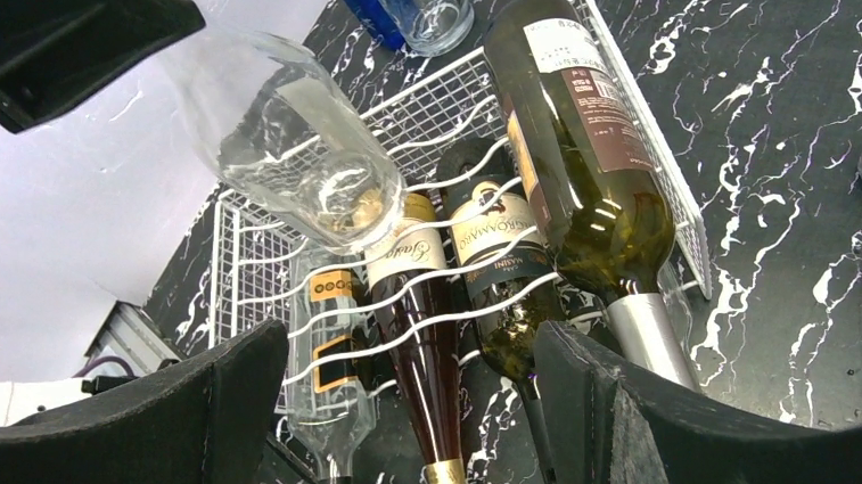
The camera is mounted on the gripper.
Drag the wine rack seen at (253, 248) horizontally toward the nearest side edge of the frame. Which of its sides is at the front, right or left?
left
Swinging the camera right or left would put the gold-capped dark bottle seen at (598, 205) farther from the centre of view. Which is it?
left
